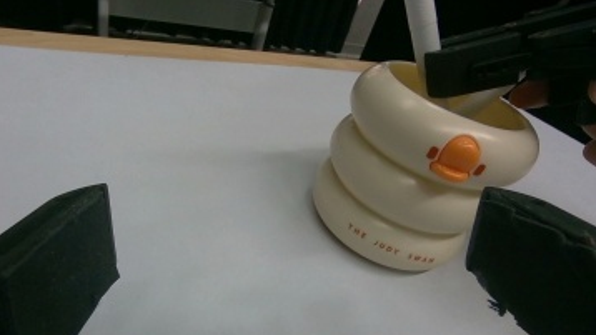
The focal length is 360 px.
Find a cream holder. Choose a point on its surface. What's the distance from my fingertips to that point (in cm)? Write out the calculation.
Where the fingertips would meet: at (287, 209), depth ≈ 11.4 cm
Cream holder: at (418, 155), depth ≈ 17.2 cm
Ahead = object depth − fingertip depth = 17.2 − 11.4 = 5.8 cm
Right of the fingertips ≈ 6.8 cm
Down from the fingertips ≈ -2.2 cm
Straight-line distance = √(ahead² + right² + down²) = √(5.8² + 6.8² + (-2.2)²) = 9.2 cm
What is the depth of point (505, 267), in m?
0.07
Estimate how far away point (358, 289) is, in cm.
20.4
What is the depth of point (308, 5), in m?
2.45
